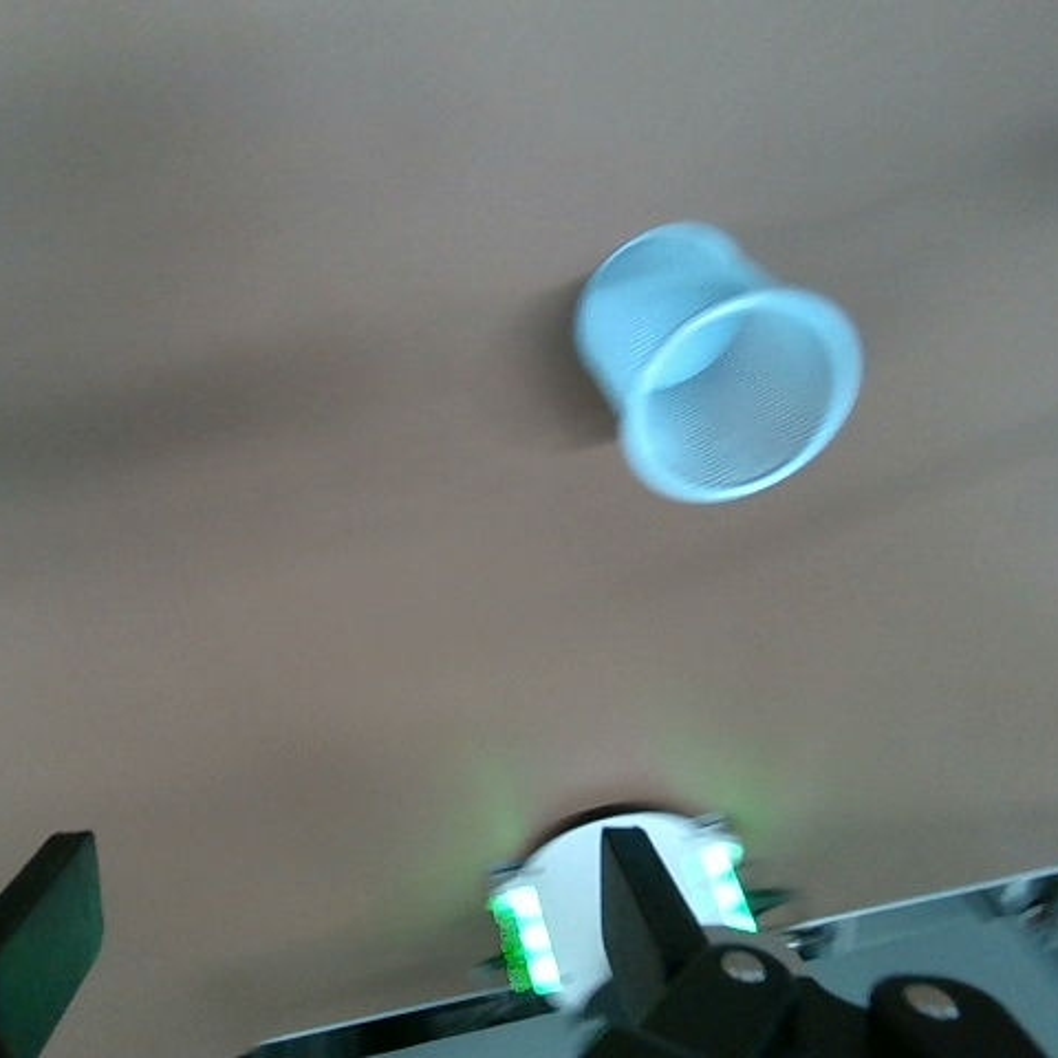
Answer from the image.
Query: Rotate the picture 90 degrees anticlockwise: which edge, top or bottom, is the light blue cup now closer to?
(A) bottom
(B) top
Result: B
Query: If the light blue cup were pushed directly away from the centre of the photo, which way would it move in the image, left or right?
(A) left
(B) right
Result: B
